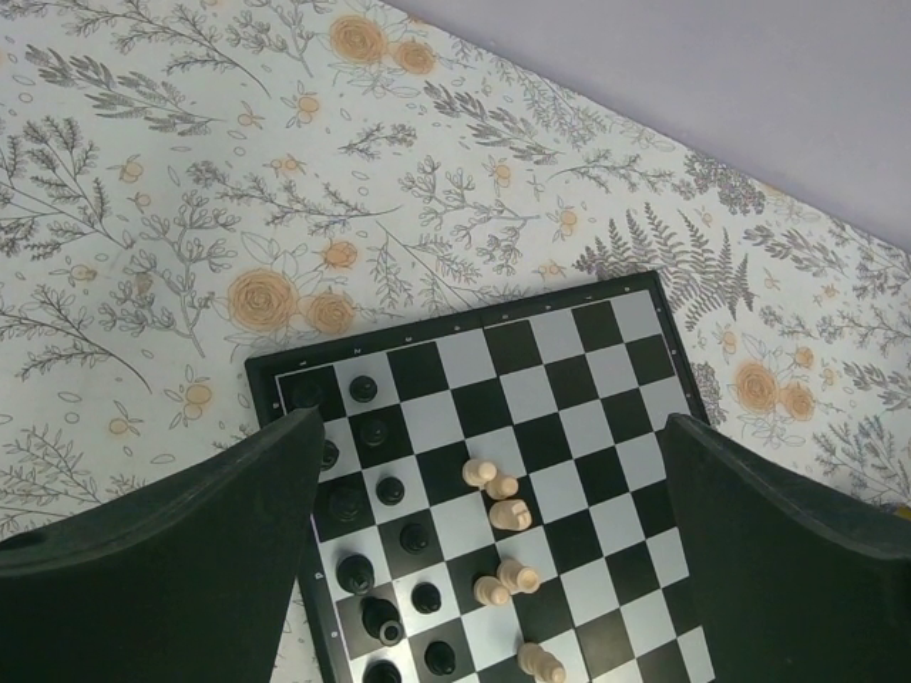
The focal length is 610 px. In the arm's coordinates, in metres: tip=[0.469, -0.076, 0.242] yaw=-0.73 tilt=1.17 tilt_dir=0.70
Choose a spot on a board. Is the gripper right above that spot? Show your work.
Board: pixel (537, 383)
Going straight down, the gripper lands at: (374, 476)
Offset right in the picture ≈ 0.099 m
Offset up in the picture ≈ 0.062 m
Picture right, in the arm's axes = (cos(yaw), sin(yaw)) = (cos(-0.73), sin(-0.73)) = (0.745, -0.667)
Picture up, in the arm's axes = (-sin(yaw), cos(yaw)) = (0.667, 0.745)
Move = offset right * picture right + offset up * picture up = 0.099 * (0.745, -0.667) + 0.062 * (0.667, 0.745) = (0.115, -0.020) m
New position = tip + move = (0.469, -0.076) + (0.115, -0.020) = (0.584, -0.096) m
Distance to move = sqrt(0.115^2 + (-0.020)^2) = 0.117 m
Lined up (within 0.02 m)? 0.117 >= 0.02, so no
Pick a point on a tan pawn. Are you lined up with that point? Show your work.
Tan pawn: pixel (490, 594)
Going straight down, the gripper lands at: (374, 476)
Offset right in the picture ≈ 0.063 m
Offset up in the picture ≈ -0.062 m
Picture right, in the arm's axes = (cos(yaw), sin(yaw)) = (cos(-0.73), sin(-0.73)) = (0.745, -0.667)
Picture up, in the arm's axes = (-sin(yaw), cos(yaw)) = (0.667, 0.745)
Move = offset right * picture right + offset up * picture up = 0.063 * (0.745, -0.667) + (-0.062) * (0.667, 0.745) = (0.006, -0.088) m
New position = tip + move = (0.469, -0.076) + (0.006, -0.088) = (0.475, -0.164) m
Distance to move = sqrt(0.006^2 + (-0.088)^2) = 0.088 m
Lined up (within 0.02 m)? 0.088 >= 0.02, so no
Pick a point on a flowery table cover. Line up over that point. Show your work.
Flowery table cover: pixel (218, 181)
Going straight down, the gripper lands at: (374, 476)
Offset right in the picture ≈ -0.105 m
Offset up in the picture ≈ 0.176 m
Picture right, in the arm's axes = (cos(yaw), sin(yaw)) = (cos(-0.73), sin(-0.73)) = (0.745, -0.667)
Picture up, in the arm's axes = (-sin(yaw), cos(yaw)) = (0.667, 0.745)
Move = offset right * picture right + offset up * picture up = -0.105 * (0.745, -0.667) + 0.176 * (0.667, 0.745) = (0.039, 0.201) m
New position = tip + move = (0.469, -0.076) + (0.039, 0.201) = (0.508, 0.125) m
Distance to move = sqrt(0.039^2 + 0.201^2) = 0.205 m
Already lined up (within 0.02 m)? 0.205 >= 0.02, so no
